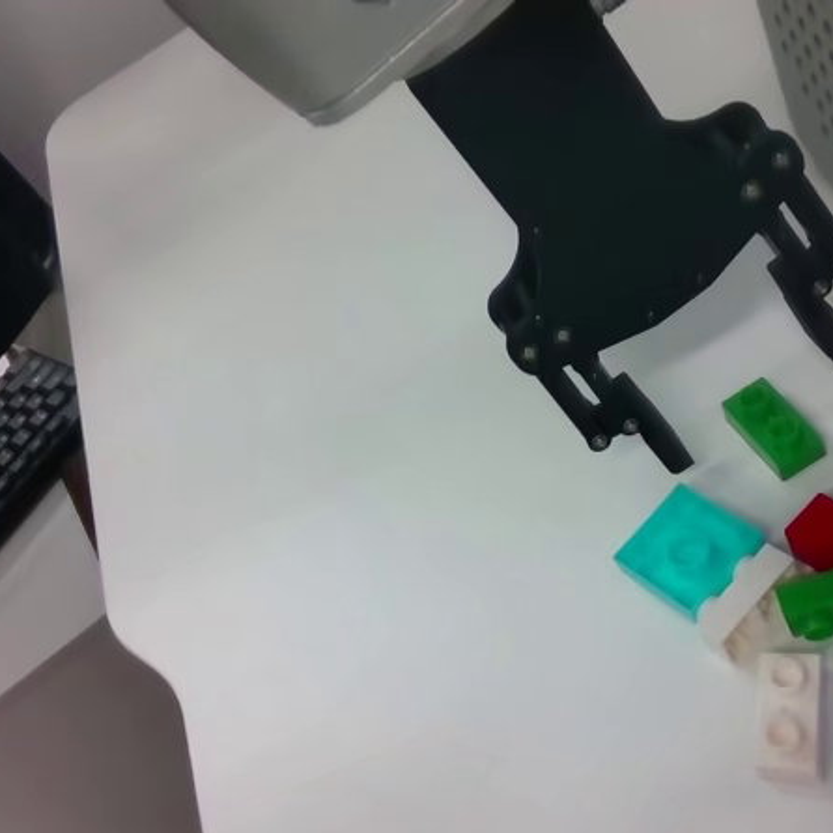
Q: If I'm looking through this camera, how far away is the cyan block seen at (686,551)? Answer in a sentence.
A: Looking through the camera, the cyan block seen at (686,551) is about 0.334 m away.
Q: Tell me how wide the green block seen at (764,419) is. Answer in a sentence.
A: For the green block seen at (764,419), the width is 0.017 m.
